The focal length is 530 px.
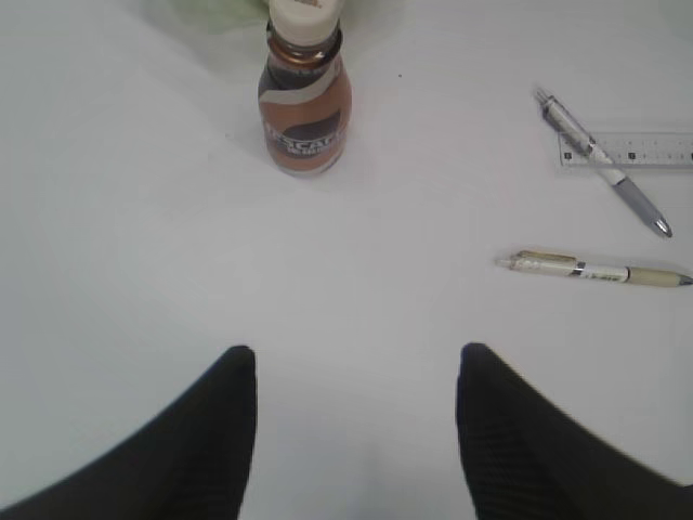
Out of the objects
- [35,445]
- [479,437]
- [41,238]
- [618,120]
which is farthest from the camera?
[618,120]

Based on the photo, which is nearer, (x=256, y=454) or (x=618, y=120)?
(x=256, y=454)

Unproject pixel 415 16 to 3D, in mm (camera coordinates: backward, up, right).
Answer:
(-432, 182, 54)

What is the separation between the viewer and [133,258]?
0.373 meters

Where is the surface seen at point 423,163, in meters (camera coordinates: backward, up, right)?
(-0.404, 0.060, 0.058)

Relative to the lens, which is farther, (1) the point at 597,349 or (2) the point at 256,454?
(1) the point at 597,349

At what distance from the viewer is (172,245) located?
0.377 meters

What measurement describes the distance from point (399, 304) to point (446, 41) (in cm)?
21.5

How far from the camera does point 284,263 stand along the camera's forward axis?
0.379m

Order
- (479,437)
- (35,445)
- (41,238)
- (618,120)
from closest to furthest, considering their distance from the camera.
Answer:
(479,437) → (35,445) → (41,238) → (618,120)

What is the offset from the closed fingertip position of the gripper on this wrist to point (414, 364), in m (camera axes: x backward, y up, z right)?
(-0.250, -0.053, 0.044)

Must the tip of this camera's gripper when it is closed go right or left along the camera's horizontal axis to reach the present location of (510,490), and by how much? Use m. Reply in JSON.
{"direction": "right", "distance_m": 0.024}

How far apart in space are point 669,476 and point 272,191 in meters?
0.340

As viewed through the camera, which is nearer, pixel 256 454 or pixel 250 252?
pixel 256 454

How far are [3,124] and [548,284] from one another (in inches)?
16.20

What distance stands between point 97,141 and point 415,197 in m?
0.235

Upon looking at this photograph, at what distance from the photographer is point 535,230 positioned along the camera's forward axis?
398 millimetres

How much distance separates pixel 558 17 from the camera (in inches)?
17.36

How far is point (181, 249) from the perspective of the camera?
1.235 ft

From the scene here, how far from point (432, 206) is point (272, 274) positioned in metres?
0.128

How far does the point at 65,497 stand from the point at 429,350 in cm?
32.5

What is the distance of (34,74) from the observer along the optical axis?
0.399m

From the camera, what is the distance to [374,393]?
364 mm

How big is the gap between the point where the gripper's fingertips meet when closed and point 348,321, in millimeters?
254

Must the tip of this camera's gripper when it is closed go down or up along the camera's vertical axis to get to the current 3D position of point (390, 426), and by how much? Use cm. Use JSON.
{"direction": "down", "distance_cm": 9.2}

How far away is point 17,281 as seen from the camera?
0.365m

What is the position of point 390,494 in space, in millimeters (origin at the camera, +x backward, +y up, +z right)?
(-352, -165, 28)
